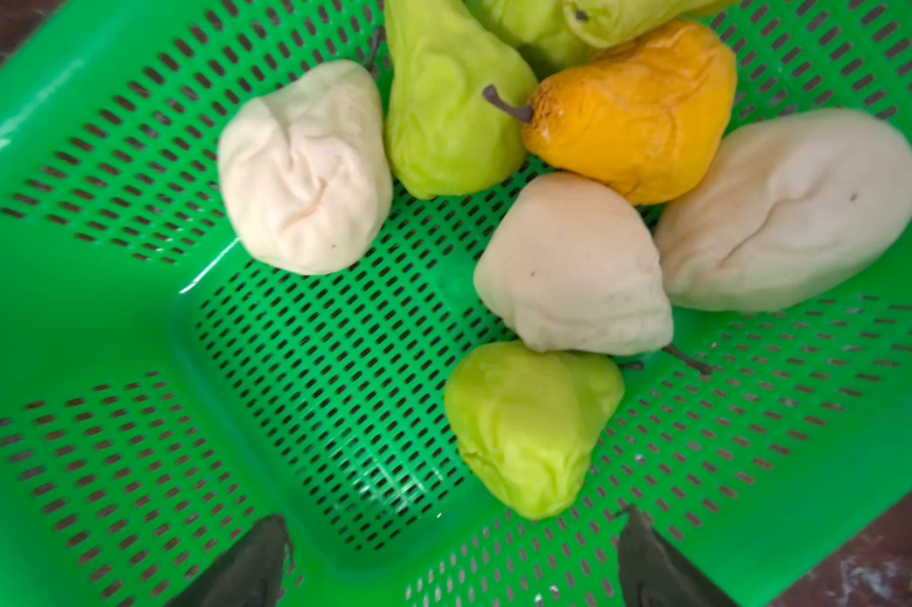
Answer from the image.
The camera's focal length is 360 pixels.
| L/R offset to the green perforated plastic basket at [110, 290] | 16.7 cm to the left. |
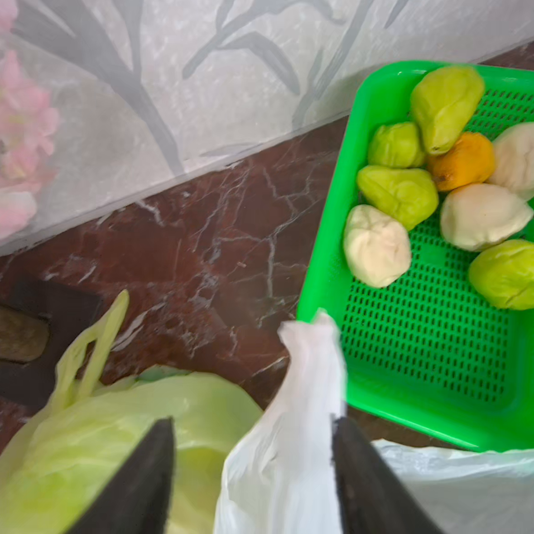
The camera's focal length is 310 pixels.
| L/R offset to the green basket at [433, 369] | 19.8 cm to the right. |
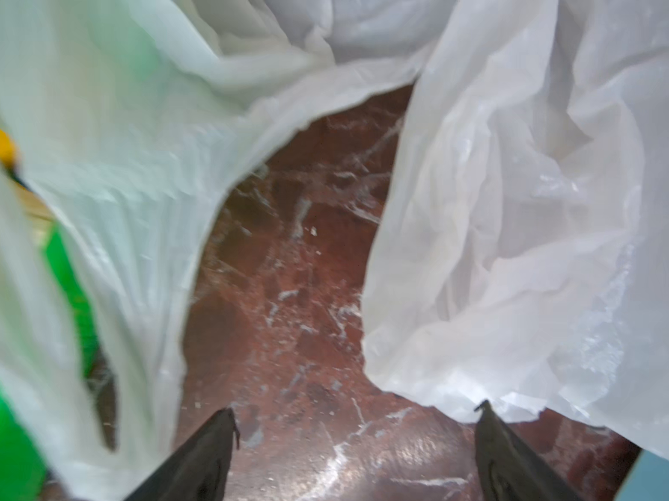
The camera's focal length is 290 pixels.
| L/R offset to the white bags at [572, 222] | 11.2 cm to the right. |
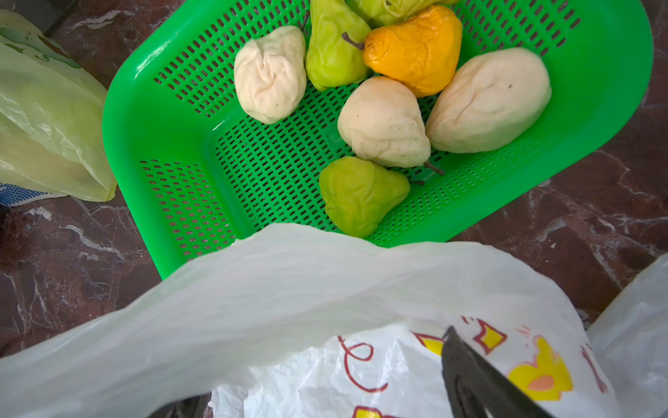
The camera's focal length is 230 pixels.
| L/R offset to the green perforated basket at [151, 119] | 18.0 cm to the left. |
